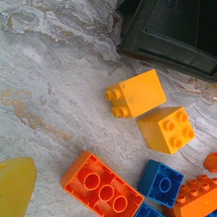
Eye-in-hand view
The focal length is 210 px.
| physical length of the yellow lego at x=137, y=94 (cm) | 5 |
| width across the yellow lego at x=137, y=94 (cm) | 3 |
